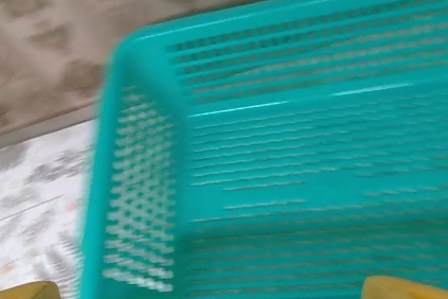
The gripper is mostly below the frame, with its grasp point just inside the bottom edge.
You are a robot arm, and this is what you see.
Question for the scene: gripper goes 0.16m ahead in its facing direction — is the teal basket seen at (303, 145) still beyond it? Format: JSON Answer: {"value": true}
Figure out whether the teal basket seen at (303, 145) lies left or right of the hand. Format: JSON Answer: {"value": "right"}
